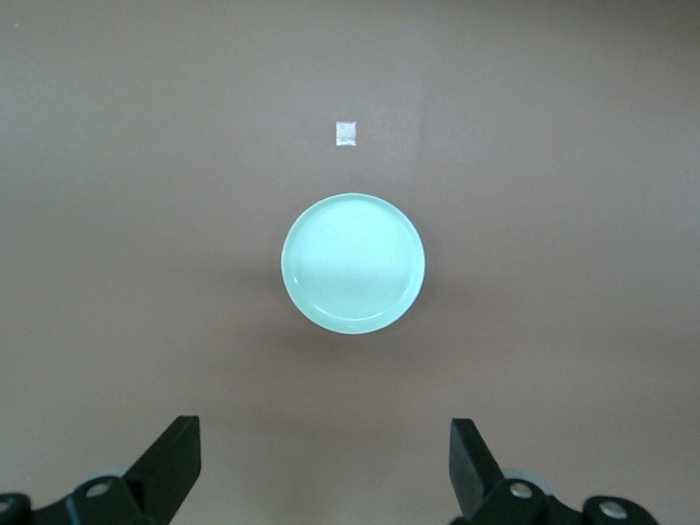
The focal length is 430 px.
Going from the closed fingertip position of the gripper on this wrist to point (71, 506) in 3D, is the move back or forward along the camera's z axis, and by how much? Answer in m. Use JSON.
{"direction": "back", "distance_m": 0.066}

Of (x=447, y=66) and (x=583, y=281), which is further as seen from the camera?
(x=583, y=281)

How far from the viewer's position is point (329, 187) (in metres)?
0.55

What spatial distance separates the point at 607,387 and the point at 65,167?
2.597 feet

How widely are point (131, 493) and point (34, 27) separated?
632mm

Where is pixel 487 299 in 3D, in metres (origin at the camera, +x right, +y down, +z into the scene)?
(0.180, 0.043, 0.570)

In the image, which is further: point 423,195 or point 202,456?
point 202,456

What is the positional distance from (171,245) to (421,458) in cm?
46.3

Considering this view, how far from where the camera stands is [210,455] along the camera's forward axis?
2.028 feet

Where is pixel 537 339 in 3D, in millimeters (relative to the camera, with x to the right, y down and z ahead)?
(253, 99, 579)

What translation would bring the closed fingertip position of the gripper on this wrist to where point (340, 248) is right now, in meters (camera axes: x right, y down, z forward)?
(-0.006, -0.087, 0.396)

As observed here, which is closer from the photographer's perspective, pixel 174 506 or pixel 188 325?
pixel 174 506

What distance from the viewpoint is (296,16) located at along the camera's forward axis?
1.673ft

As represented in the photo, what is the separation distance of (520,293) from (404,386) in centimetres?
20.4

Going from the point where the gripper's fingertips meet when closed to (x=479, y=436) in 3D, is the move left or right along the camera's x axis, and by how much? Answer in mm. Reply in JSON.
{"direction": "right", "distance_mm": 51}

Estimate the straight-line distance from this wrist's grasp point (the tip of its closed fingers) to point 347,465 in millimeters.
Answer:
507

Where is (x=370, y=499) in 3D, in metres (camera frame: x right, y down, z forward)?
(0.025, 0.345, 0.627)

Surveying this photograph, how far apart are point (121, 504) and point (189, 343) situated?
0.52 m

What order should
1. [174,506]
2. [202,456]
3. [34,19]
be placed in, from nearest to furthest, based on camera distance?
[174,506], [34,19], [202,456]

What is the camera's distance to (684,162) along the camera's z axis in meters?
0.53

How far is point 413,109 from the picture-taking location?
52.8 cm

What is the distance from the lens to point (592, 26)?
50.8 centimetres

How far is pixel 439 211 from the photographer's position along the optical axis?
0.55 m

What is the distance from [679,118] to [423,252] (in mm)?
357

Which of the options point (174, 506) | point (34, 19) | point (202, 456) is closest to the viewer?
point (174, 506)

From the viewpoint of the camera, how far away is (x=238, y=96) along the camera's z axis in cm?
52.8

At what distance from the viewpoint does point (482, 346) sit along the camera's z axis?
0.58 meters
